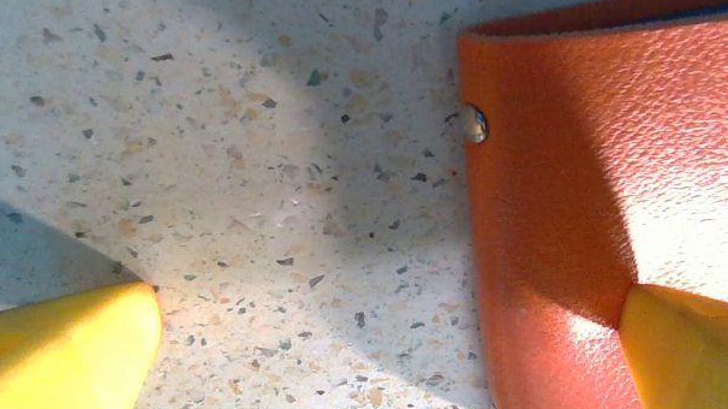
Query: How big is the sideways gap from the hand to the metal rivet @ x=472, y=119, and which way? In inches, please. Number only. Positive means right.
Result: 0.5
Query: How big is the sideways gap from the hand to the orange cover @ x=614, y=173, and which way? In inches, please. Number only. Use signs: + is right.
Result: 1.5
